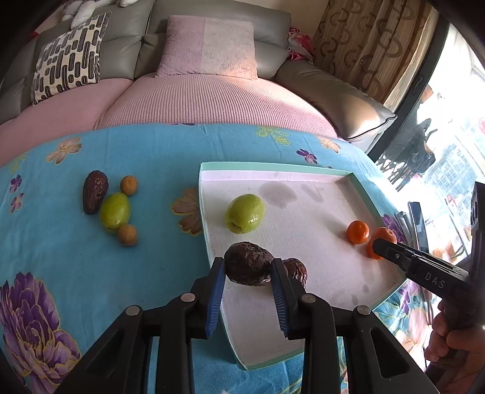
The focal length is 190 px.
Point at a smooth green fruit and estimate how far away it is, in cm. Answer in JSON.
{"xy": [245, 214], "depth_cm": 18.9}
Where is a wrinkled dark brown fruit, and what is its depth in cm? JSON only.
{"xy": [297, 270], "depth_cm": 16.8}
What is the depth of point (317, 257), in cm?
22.3
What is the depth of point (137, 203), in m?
0.204
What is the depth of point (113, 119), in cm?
31.7
